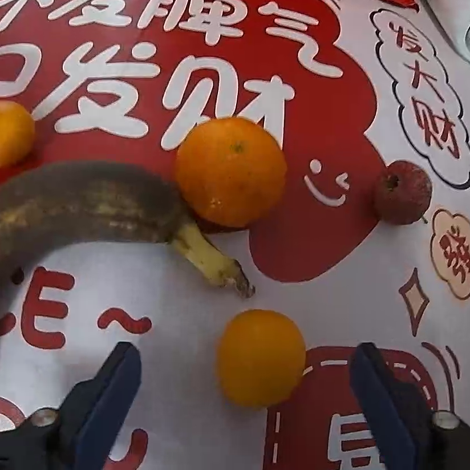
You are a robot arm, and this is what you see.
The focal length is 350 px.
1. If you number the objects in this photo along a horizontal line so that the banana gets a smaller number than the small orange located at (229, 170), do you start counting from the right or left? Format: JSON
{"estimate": "left"}
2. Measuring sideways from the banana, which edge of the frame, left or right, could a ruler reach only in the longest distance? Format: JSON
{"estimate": "right"}
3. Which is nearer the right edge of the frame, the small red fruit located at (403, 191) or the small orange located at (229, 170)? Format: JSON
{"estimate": "the small red fruit"}
